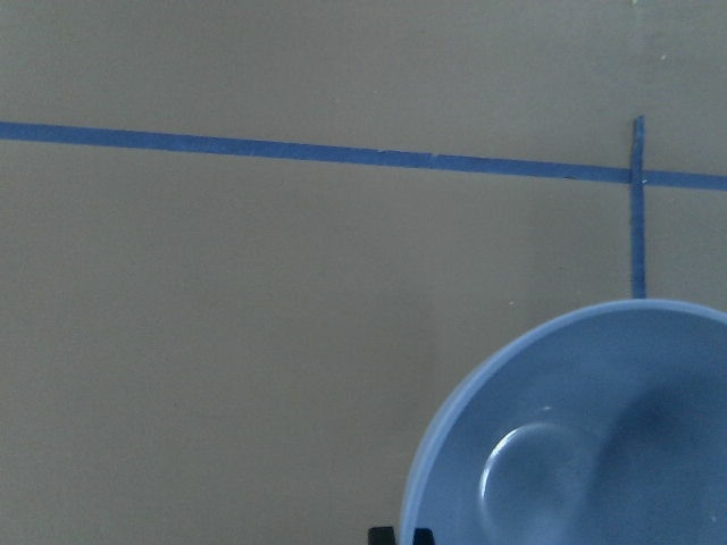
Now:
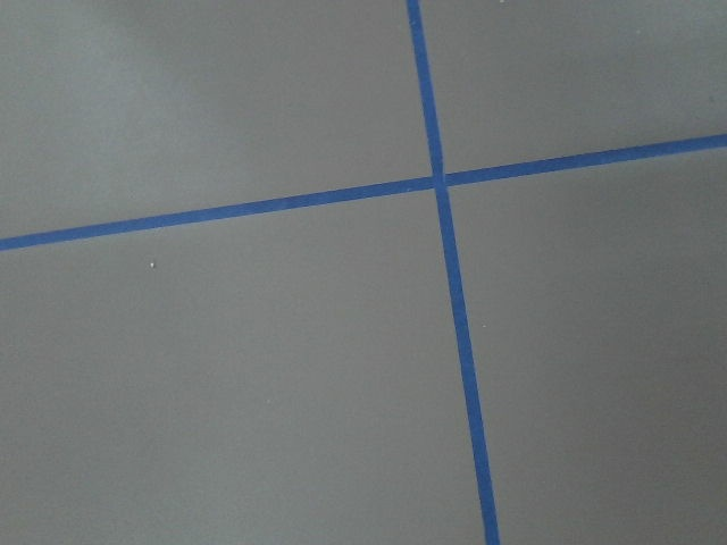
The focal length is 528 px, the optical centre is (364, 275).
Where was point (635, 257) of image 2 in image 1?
[188, 277]
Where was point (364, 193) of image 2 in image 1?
out of view
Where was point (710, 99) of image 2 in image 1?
[326, 103]
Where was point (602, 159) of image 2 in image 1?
[178, 146]
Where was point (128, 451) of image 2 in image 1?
out of view
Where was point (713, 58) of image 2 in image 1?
[342, 55]
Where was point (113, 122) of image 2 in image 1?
out of view
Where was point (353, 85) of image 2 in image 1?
out of view
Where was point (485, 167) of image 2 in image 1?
[22, 123]
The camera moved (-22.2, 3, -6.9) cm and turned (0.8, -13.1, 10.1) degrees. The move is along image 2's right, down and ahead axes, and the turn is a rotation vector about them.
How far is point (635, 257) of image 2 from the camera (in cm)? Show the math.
In image 1: (188, 277)
Lens distortion: small
Corrected for the turn = (188, 277) rotated by (-0.8, 13.1, -10.1) degrees = (318, 303)
Disparity in x = 318 - 635 = -317 px
Pixels from centre = 318 - 364 = -46 px
Depth = (focal length · move right - pixels from centre · move ahead) / disparity = (528 · (-22.2) - (-46) · (-6.9)) / (-317) = (-11721.6 - 317.4) / (-317) = -12039 / (-317) = 38.0 cm
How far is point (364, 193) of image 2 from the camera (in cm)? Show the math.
In image 1: out of view, so can't triangulate
Estimated depth ≈ 40.7 cm
